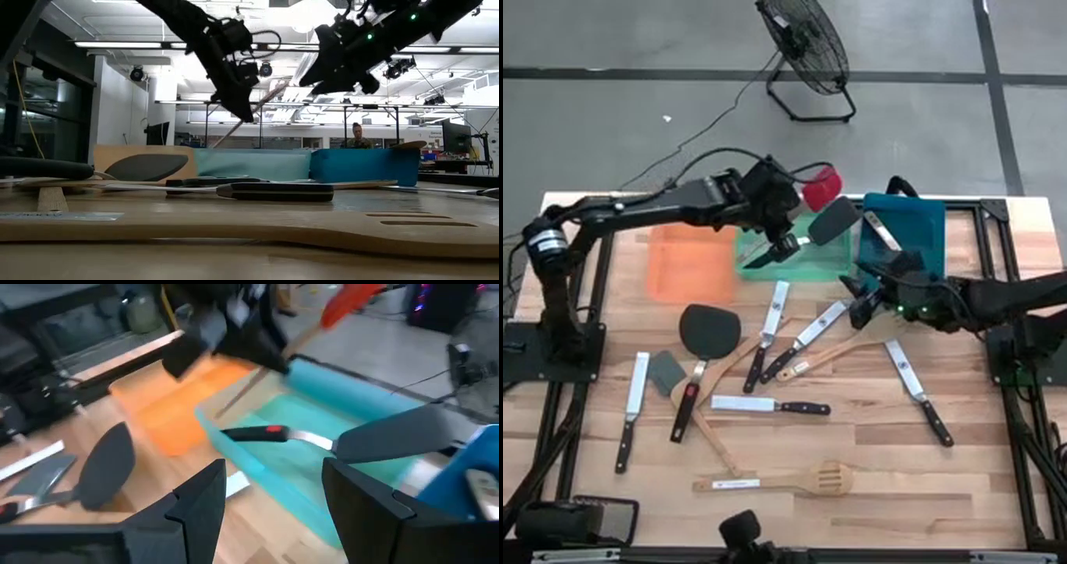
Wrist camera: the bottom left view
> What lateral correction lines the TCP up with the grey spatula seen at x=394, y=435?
13.5 cm to the right.
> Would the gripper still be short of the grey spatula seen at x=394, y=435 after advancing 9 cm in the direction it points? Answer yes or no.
Yes.
